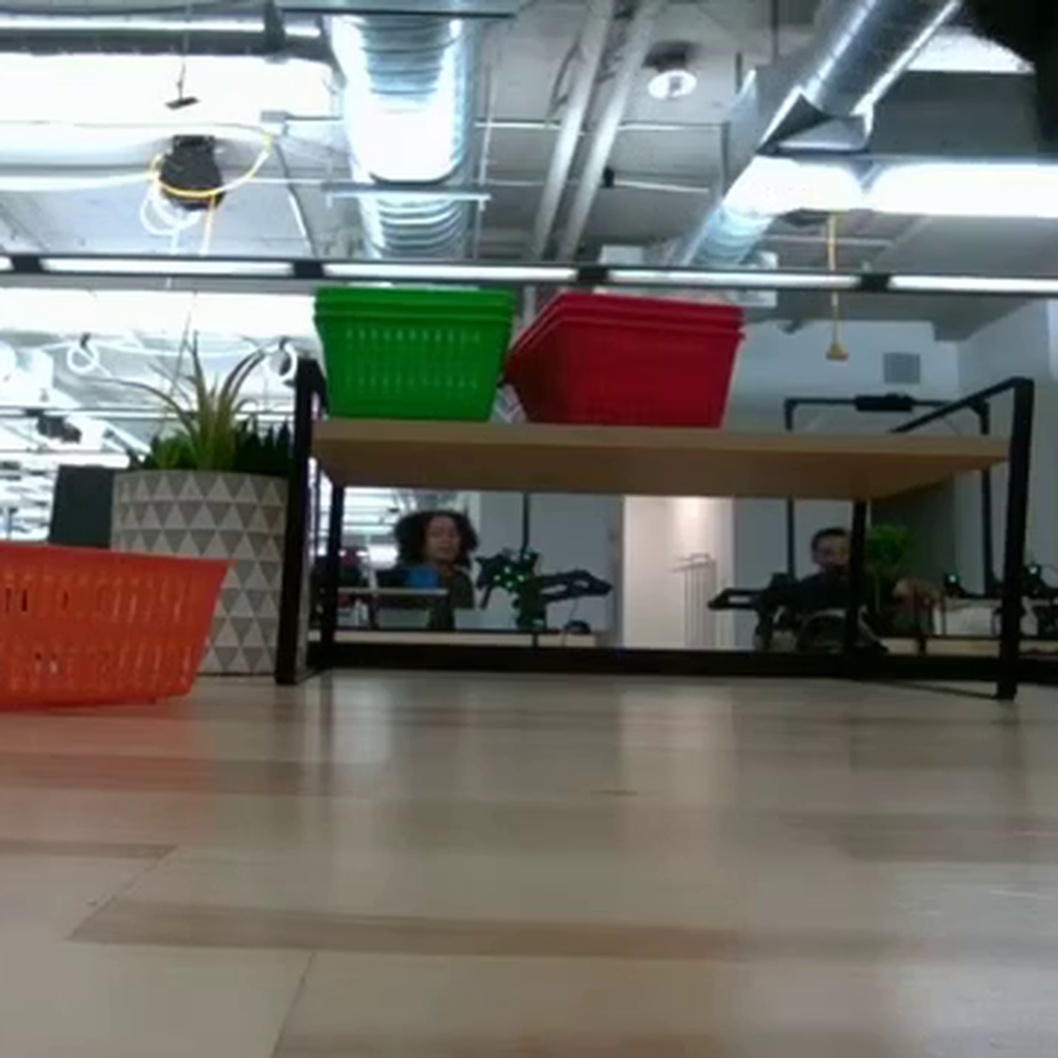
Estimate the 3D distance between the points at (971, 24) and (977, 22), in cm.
0.3
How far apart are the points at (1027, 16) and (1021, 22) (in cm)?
0.3
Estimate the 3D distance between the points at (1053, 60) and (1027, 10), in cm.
2.9
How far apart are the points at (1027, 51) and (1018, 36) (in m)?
0.008
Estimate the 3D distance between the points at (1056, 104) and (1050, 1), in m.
0.048
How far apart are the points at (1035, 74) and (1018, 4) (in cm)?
3.4
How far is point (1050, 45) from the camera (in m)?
0.412
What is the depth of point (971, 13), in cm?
47.7
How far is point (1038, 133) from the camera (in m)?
0.419
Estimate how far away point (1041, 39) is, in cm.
41.7
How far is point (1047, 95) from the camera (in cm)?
41.3
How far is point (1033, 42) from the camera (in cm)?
41.9
